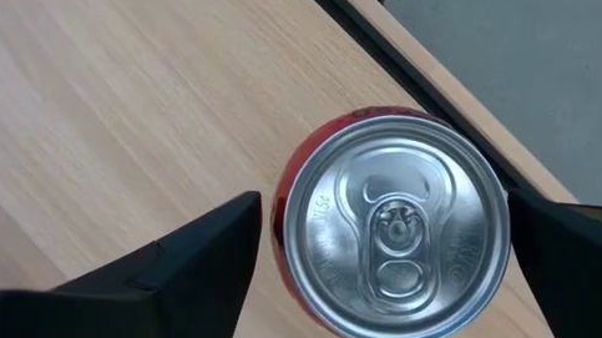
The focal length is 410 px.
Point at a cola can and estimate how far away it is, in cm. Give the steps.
Position in the image: (391, 220)
Opposite edges: (273, 228), (509, 228)
Size in the image = 509 − 273 = 236 px
True size ≈ 5.9 cm
Depth = focal length × true size / size in the image = 410 × 5.9 / 236 = 10.2 cm
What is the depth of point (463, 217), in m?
0.101
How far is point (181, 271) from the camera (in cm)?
6.6
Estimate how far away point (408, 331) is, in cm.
9.5
